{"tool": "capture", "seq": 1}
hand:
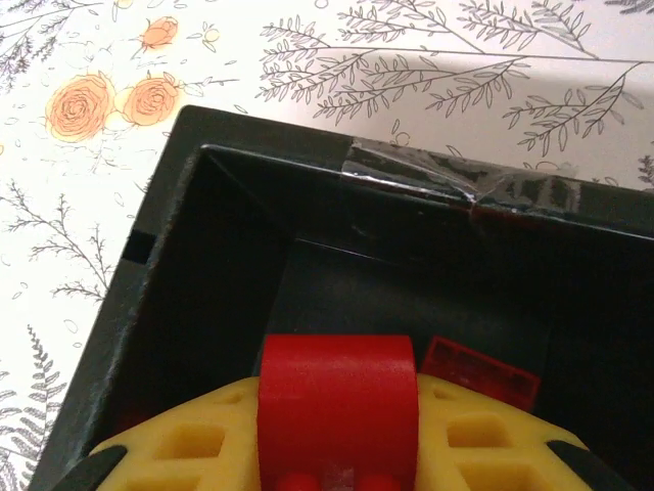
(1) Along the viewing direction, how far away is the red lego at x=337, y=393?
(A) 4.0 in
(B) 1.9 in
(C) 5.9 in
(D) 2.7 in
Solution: (D)
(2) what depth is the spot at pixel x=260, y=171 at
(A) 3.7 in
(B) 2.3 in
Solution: (A)
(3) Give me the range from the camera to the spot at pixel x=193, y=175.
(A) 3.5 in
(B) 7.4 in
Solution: (A)
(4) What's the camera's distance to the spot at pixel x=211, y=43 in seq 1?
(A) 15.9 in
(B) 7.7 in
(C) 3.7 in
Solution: (B)
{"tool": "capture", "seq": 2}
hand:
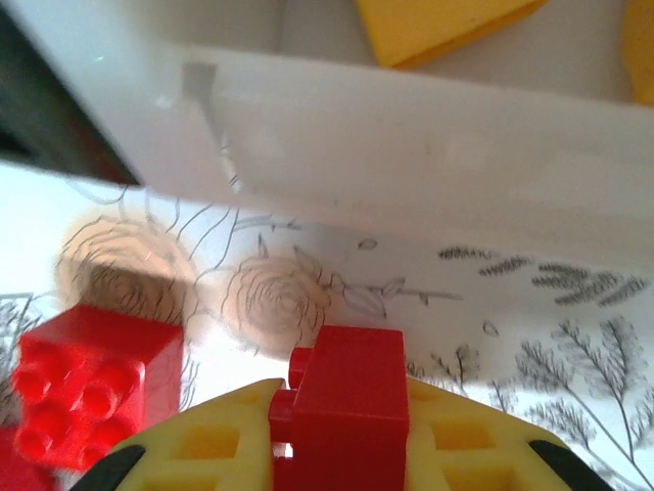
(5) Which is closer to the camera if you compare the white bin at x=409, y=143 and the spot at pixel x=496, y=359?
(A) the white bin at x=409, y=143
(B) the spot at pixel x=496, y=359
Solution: (A)
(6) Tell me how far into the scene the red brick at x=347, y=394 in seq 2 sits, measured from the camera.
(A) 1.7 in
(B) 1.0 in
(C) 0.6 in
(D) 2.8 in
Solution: (D)
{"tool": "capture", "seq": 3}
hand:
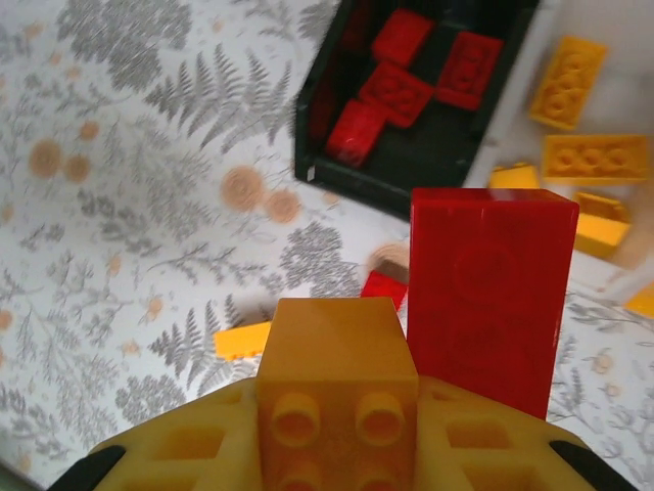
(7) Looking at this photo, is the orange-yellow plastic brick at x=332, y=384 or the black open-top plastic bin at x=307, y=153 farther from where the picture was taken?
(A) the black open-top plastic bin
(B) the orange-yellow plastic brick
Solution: (A)
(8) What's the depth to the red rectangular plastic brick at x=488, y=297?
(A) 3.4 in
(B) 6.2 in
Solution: (A)
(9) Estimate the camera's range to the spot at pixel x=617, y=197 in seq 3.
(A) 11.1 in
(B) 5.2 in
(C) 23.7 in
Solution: (A)
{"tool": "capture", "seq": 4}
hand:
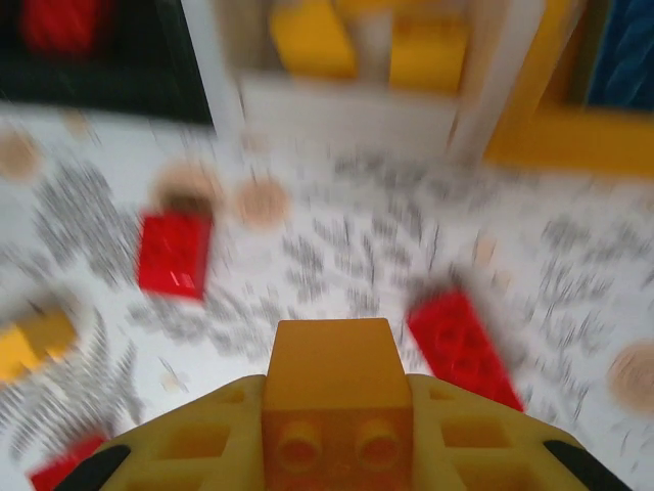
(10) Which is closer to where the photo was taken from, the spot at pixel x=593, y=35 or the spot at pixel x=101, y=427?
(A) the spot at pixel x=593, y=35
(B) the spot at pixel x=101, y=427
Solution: (A)
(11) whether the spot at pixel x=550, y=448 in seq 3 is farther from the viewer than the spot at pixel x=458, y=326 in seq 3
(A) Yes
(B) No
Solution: (B)
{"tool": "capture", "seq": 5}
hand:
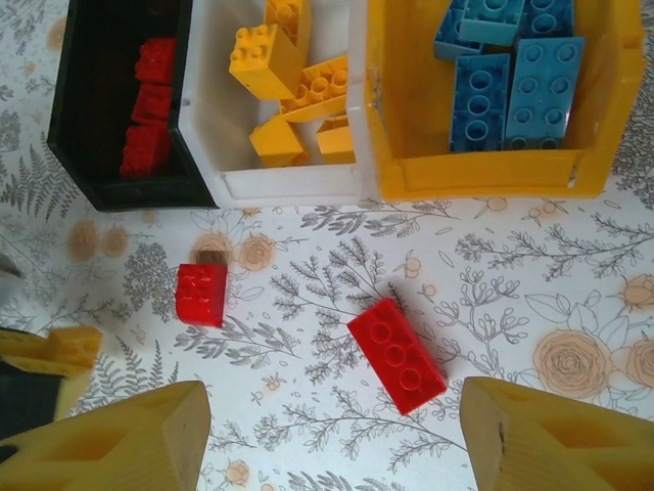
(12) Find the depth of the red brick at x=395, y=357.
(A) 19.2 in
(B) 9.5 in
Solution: (B)
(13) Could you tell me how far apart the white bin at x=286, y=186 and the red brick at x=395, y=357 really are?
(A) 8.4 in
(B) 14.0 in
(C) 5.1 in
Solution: (C)
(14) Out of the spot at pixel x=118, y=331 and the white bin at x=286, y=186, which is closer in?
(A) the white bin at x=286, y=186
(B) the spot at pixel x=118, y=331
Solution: (A)
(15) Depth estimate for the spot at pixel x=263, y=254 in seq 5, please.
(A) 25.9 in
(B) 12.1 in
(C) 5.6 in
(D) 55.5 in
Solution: (B)
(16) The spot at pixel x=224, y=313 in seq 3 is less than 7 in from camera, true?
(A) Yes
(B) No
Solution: (B)
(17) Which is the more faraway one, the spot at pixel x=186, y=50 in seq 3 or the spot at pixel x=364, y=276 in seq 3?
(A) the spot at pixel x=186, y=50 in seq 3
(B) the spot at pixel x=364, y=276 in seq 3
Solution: (A)
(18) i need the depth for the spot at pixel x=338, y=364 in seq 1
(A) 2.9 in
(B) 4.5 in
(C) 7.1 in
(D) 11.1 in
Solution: (A)
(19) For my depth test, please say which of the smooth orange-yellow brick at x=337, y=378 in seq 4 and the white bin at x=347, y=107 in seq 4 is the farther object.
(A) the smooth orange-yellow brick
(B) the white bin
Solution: (B)
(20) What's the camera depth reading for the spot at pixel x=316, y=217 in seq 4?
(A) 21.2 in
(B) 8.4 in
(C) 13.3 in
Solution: (B)
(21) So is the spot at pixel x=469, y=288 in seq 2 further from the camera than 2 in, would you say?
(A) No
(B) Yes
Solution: (B)
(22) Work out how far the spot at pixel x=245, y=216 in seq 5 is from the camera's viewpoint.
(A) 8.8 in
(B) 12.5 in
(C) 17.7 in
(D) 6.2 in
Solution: (B)
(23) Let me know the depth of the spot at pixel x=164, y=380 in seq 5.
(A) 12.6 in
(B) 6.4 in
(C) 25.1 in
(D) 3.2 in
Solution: (A)
